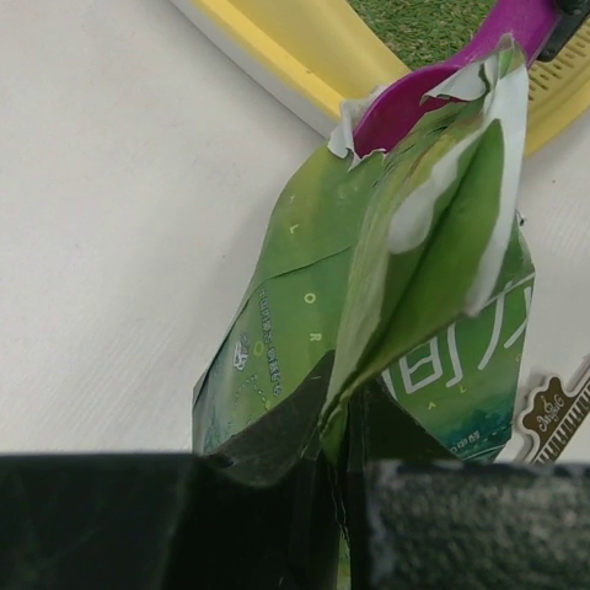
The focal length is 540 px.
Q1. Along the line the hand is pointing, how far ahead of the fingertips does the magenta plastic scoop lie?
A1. Around 10.3 cm

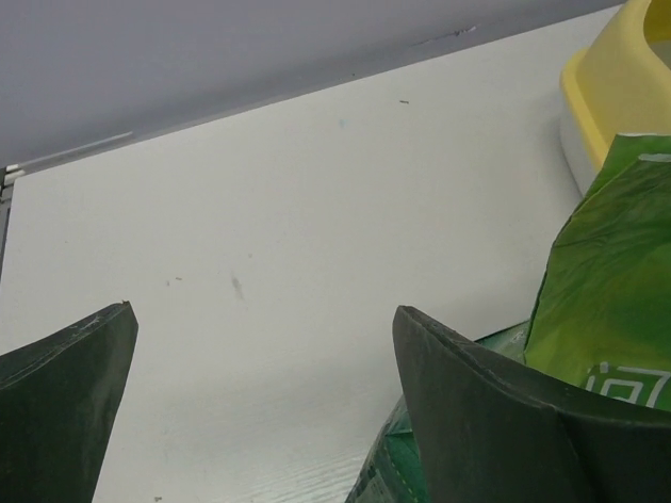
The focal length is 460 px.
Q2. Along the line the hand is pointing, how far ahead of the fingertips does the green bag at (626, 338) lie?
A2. Around 1.4 cm

